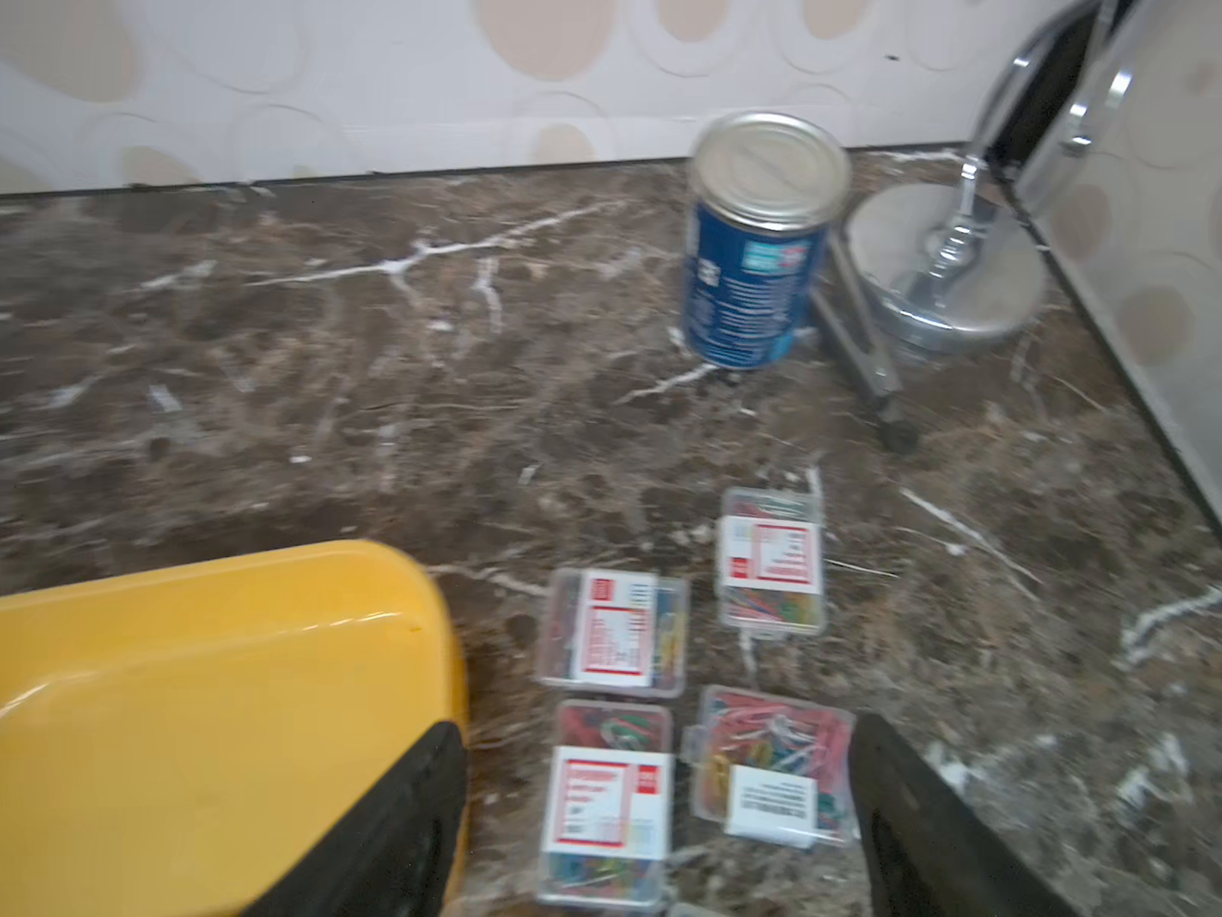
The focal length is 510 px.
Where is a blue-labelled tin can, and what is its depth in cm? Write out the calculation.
Pixel: (769, 166)
Endpoints: (688, 218), (819, 262)
Size in pixels = √((819 − 688)² + (262 − 218)²) = 138 px
True size ≈ 7.4 cm
Depth = focal length × true size / size in pixels = 510 × 7.4 / 138 = 27.3 cm
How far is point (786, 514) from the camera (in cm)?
27.9
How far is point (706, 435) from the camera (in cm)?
32.4
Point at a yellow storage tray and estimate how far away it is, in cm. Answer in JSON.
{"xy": [168, 717], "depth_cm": 24.0}
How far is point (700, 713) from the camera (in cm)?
24.3
